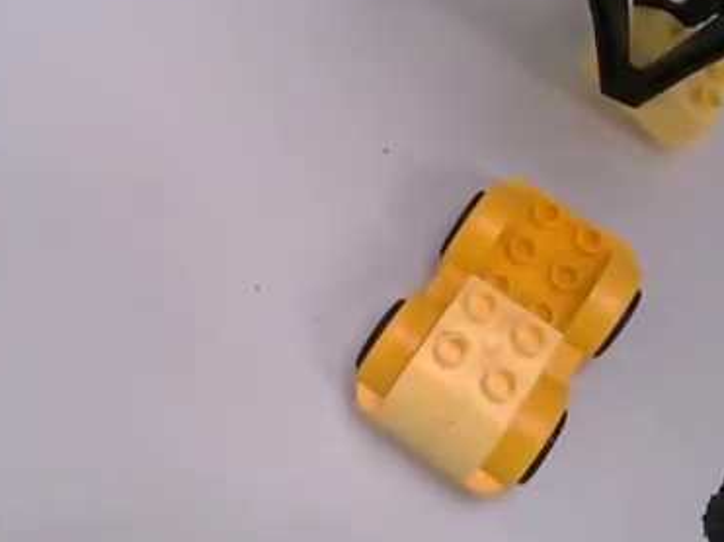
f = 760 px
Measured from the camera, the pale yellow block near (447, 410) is 21.4 cm away.
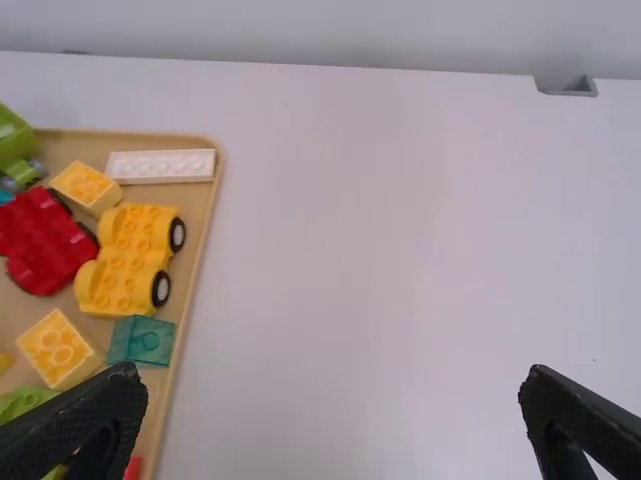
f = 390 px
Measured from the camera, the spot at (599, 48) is 43.7 cm away.
